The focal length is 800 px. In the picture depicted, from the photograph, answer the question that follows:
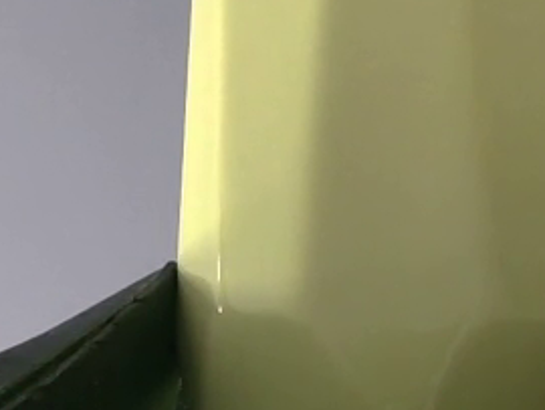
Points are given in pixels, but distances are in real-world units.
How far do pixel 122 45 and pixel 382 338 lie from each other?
702 mm

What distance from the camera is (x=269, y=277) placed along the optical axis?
118 millimetres

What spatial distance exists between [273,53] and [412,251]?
0.121ft

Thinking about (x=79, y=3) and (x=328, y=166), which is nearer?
(x=328, y=166)

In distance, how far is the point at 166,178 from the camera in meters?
0.859

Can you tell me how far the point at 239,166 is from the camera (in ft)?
0.403

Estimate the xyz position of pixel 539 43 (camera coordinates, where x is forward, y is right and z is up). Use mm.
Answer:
(115, 40, 25)

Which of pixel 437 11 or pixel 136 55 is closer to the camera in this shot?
pixel 437 11

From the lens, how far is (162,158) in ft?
2.780

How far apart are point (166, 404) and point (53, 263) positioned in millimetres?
750

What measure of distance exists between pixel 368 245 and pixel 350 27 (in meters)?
0.033

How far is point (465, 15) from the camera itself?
11.4 cm

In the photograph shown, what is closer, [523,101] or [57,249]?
[523,101]

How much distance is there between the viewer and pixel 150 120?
822mm

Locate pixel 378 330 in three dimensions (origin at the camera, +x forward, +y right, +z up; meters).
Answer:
(0.112, 0.015, -0.018)

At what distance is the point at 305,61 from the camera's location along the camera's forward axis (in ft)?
0.391

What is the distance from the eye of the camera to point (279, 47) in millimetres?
122
